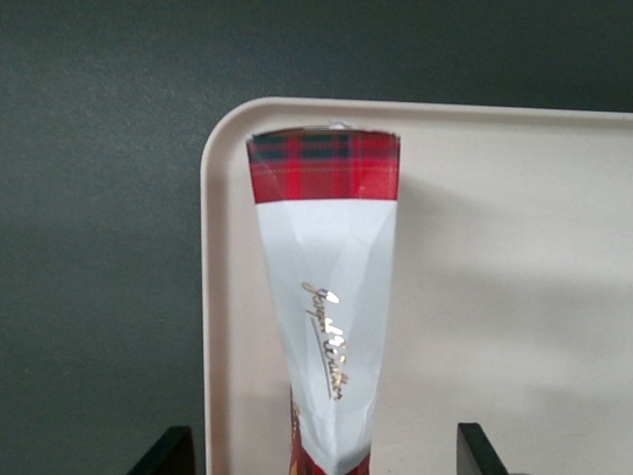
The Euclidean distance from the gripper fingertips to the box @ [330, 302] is 69 millimeters.
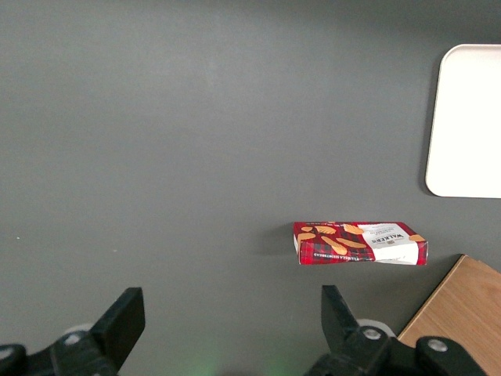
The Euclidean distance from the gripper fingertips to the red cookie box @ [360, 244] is 409 millimeters.
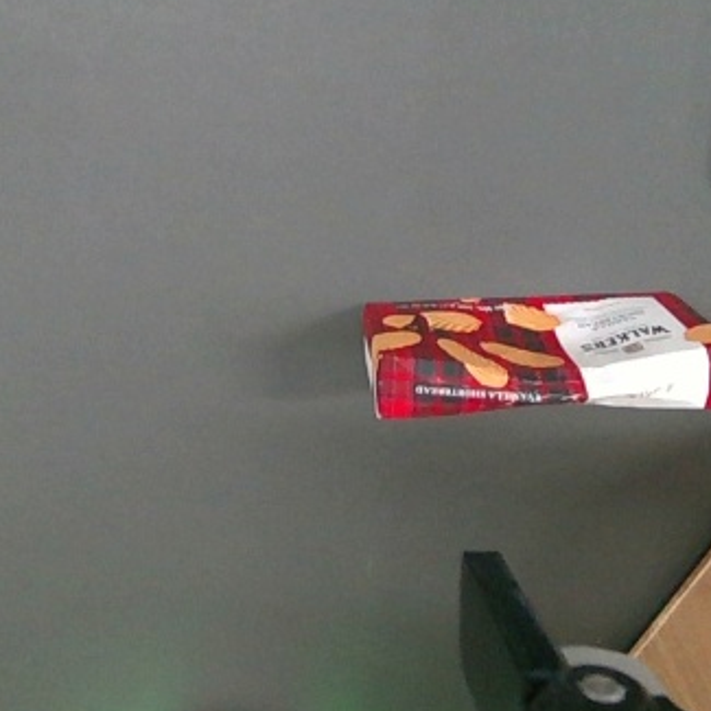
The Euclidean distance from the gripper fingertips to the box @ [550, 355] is 399 millimeters.
